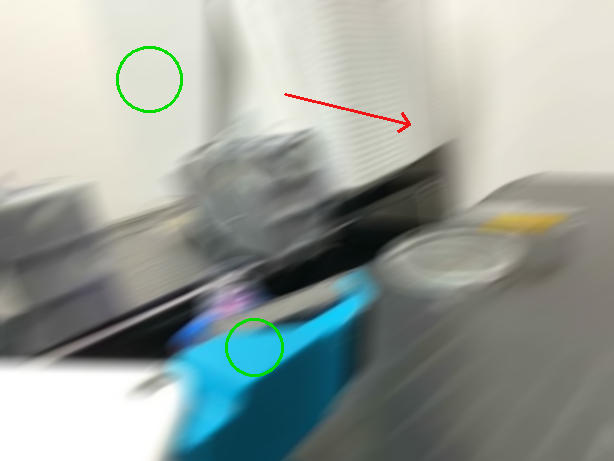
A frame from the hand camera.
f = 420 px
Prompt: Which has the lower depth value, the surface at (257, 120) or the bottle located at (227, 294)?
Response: The bottle located at (227, 294)

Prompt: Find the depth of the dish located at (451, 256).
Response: 361 millimeters

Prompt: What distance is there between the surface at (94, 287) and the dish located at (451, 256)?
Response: 297 millimeters

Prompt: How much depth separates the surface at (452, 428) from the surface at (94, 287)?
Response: 164 millimeters

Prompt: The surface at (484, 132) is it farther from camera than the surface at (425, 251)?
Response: Yes

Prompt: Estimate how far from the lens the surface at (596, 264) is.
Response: 292 millimeters

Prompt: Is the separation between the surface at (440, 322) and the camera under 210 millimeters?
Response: No

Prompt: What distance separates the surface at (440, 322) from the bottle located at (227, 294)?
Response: 157 millimeters

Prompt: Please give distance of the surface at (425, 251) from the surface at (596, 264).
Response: 125 millimeters

